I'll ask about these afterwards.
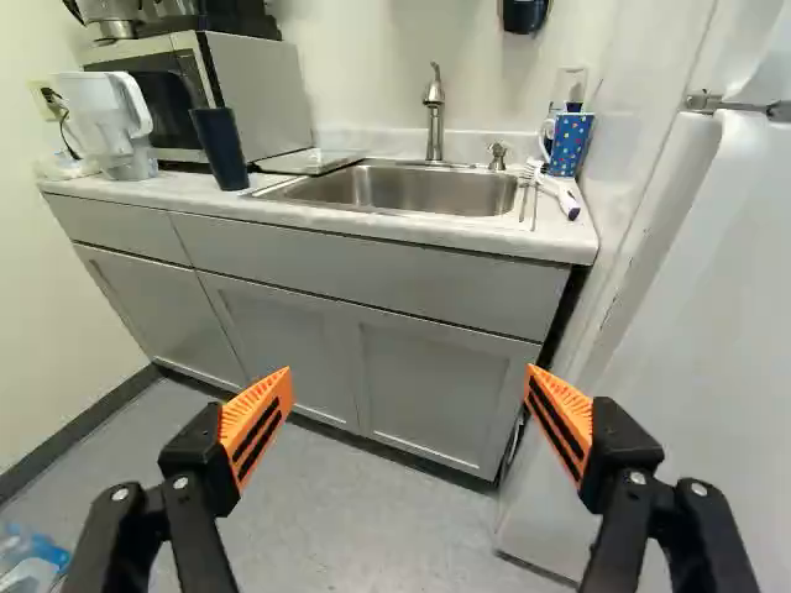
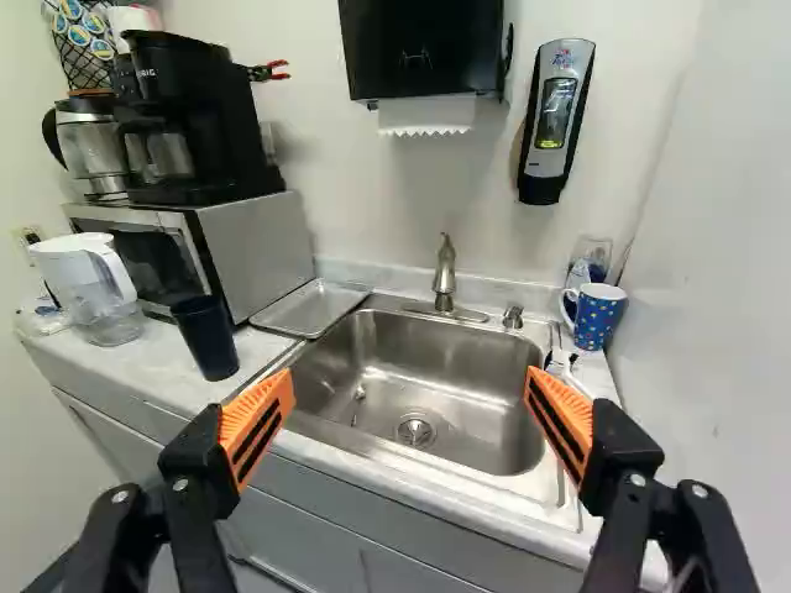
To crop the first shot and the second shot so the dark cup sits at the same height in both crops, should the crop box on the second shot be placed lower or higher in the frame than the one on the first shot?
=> Lower.
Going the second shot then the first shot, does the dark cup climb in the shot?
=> Yes.
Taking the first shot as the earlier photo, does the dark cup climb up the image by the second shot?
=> No.
